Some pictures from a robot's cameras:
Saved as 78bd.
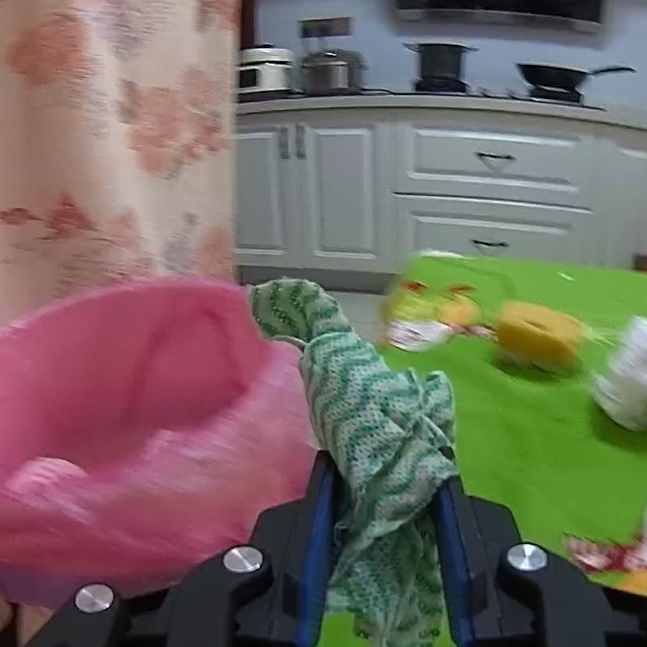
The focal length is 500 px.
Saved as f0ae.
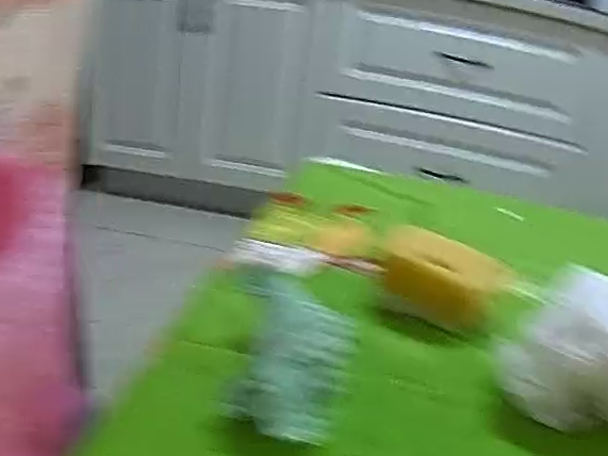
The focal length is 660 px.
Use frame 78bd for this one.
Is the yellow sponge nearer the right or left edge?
Right.
